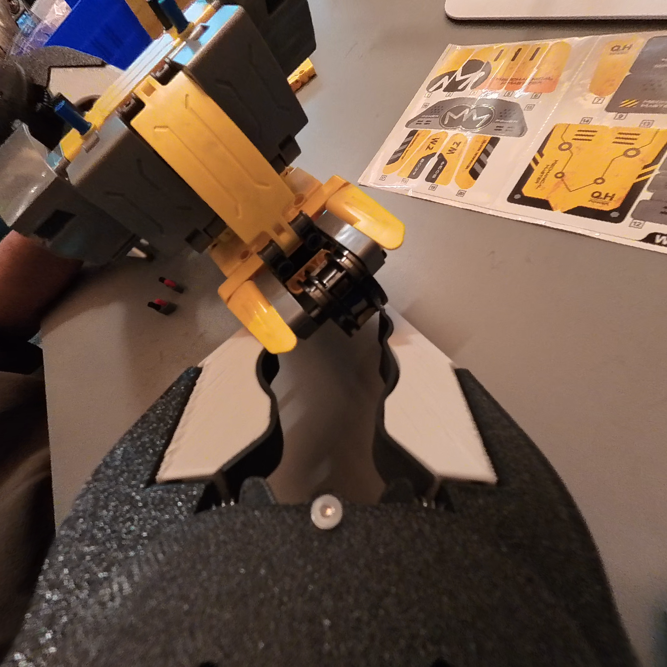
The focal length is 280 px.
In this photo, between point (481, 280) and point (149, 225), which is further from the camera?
point (481, 280)

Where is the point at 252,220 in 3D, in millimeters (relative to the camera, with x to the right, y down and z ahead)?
(-27, -38, 93)

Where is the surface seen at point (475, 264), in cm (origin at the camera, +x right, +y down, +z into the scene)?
(7.7, -3.7, 15.2)

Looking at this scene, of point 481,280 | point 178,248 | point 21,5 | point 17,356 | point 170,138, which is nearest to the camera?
point 170,138

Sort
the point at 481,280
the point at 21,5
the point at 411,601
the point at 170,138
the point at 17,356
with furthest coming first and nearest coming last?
the point at 21,5, the point at 17,356, the point at 481,280, the point at 170,138, the point at 411,601

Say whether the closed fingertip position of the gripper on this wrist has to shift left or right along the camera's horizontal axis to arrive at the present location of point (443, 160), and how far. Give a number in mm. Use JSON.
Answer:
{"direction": "right", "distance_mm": 71}

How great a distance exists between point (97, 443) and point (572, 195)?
36.5cm

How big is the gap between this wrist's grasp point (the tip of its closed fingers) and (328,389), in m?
0.048

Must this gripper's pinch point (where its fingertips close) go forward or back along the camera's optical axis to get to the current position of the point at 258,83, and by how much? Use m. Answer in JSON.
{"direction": "back", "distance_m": 0.065}

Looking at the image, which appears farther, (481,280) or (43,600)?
(481,280)

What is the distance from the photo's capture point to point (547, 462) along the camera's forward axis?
64 millimetres

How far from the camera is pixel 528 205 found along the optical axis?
0.150m

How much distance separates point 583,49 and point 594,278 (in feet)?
0.497

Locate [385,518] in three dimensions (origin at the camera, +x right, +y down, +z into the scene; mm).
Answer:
(9, 34, 51)

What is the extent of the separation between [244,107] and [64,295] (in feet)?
1.284

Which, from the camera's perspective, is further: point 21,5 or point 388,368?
point 21,5

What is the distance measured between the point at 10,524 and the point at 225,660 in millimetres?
316

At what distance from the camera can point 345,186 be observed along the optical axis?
110mm

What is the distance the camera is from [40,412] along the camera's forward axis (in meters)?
0.293

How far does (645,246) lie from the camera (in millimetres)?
123

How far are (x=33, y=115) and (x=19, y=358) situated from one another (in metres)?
0.300

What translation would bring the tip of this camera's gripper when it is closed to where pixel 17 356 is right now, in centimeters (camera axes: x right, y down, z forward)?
(-38.3, 4.2, 18.7)

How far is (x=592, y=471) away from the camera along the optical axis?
0.108 m

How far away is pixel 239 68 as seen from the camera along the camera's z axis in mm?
83

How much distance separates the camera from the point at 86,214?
0.102 m

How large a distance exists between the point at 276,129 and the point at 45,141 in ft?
0.679

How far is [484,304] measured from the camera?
143 millimetres
